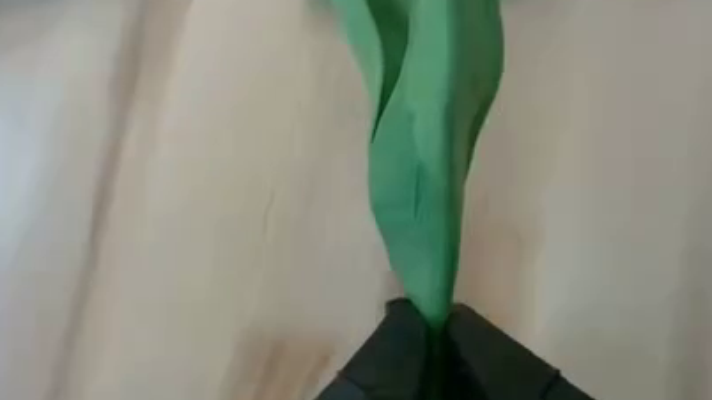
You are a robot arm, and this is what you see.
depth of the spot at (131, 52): 219 mm.
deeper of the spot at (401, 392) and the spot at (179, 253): The spot at (179, 253).
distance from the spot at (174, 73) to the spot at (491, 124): 115 mm.
